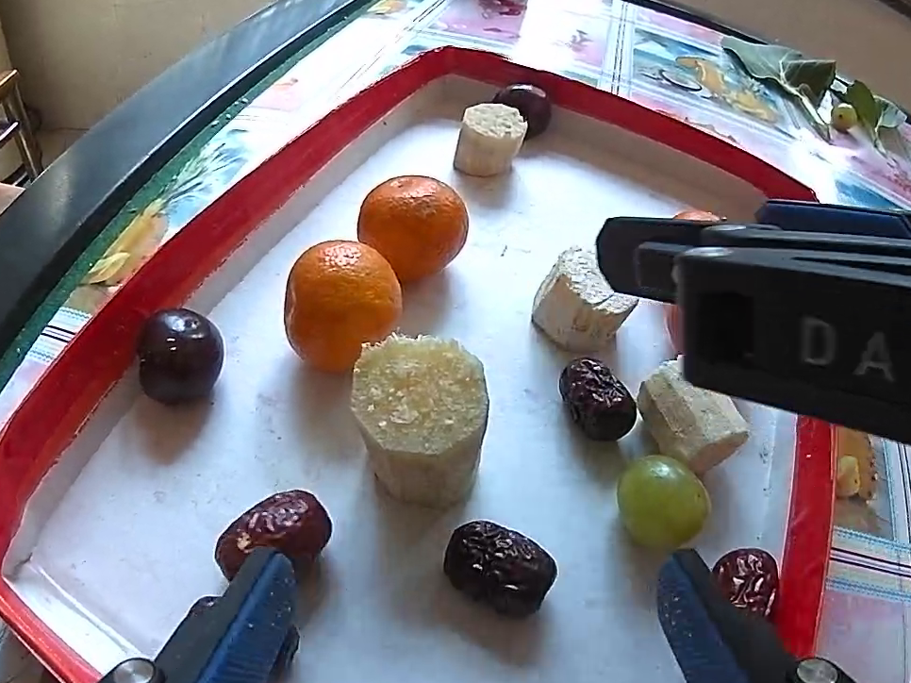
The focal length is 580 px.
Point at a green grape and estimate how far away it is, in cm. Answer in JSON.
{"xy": [662, 501], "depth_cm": 13.5}
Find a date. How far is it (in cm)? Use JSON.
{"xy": [290, 522], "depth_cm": 12.5}
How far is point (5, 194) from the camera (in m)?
0.556
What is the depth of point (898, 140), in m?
0.387
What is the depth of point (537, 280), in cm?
19.5
